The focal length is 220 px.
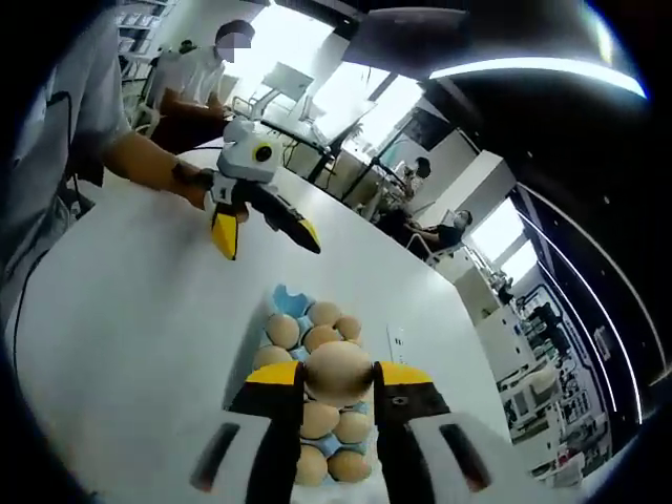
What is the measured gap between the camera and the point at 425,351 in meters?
0.46

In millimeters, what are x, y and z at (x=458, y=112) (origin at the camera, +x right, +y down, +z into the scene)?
(2324, -2884, 3140)

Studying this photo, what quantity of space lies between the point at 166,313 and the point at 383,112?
4.52m

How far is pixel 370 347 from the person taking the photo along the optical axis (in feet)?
1.19

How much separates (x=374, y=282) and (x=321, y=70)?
14.810ft

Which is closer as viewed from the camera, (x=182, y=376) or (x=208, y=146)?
(x=182, y=376)

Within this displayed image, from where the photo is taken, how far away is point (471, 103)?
249.2cm

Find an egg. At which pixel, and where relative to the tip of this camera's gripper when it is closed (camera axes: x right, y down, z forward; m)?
(338, 370), offset (-0.012, 0.000, -0.026)

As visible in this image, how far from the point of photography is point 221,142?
541 mm

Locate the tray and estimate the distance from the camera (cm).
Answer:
[286, 300], 29.4 cm

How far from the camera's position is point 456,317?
74.5 cm

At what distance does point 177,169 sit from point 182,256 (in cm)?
12.1

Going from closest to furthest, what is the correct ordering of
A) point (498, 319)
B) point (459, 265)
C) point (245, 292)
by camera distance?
point (245, 292)
point (498, 319)
point (459, 265)

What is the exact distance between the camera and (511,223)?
4.55 metres

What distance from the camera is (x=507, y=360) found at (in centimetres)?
164.1

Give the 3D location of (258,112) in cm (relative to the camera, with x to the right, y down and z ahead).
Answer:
(-103.3, -190.5, 225.3)

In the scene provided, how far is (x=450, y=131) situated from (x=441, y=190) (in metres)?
3.20

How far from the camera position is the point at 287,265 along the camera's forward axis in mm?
379

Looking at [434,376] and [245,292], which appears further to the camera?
[434,376]
